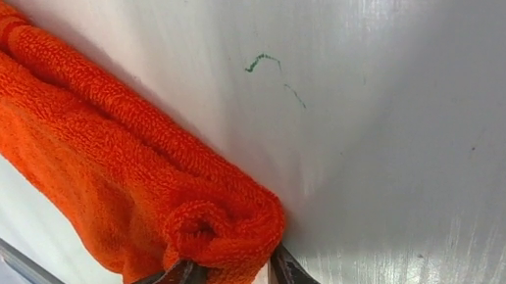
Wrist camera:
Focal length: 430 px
lateral correction for the towel @ (161, 206) ... 1 inch left
